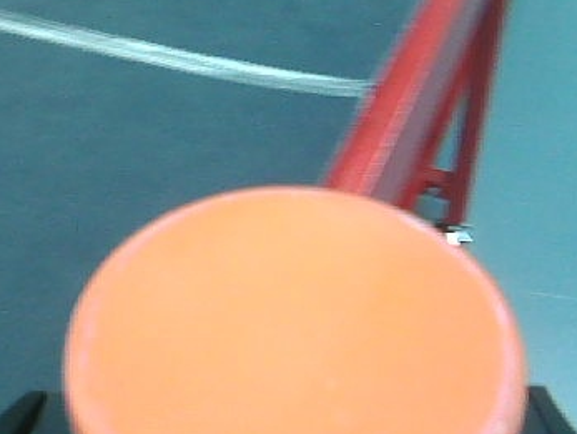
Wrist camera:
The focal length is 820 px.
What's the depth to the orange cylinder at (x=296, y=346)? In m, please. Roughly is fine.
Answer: Depth: 0.09 m.
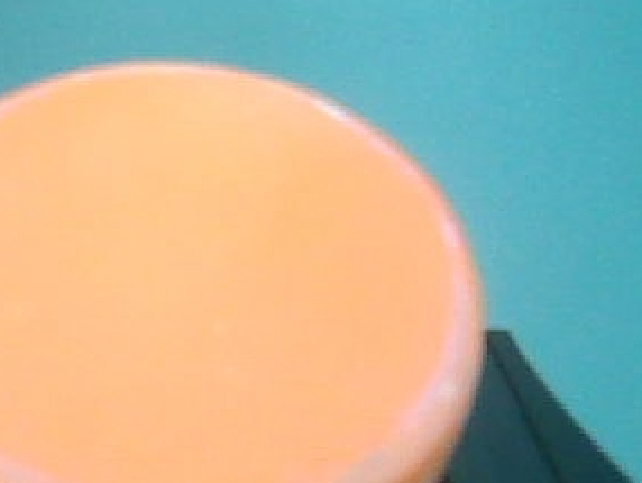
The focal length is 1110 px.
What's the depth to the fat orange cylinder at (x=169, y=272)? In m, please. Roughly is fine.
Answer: Depth: 0.10 m.
